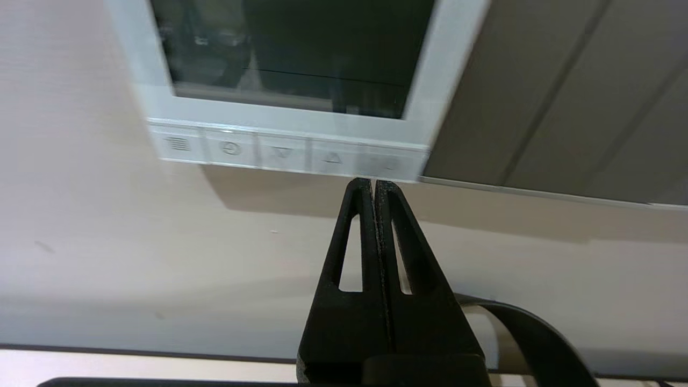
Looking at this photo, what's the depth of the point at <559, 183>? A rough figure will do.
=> 12 cm
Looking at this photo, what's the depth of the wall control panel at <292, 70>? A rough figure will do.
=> 9 cm
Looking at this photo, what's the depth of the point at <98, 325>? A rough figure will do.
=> 26 cm
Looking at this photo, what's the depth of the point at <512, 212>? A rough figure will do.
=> 16 cm
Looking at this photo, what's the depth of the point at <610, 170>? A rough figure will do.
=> 11 cm
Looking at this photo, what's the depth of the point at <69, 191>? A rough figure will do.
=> 15 cm
